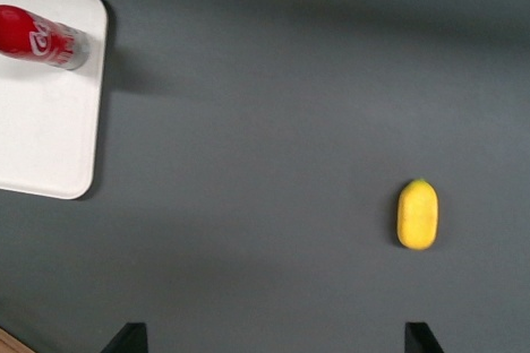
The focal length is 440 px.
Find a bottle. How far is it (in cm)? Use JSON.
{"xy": [19, 34], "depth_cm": 43.6}
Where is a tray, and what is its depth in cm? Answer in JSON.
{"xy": [13, 121], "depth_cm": 56.7}
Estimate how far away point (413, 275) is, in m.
0.582
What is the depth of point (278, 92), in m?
0.554
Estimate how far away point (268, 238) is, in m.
0.580
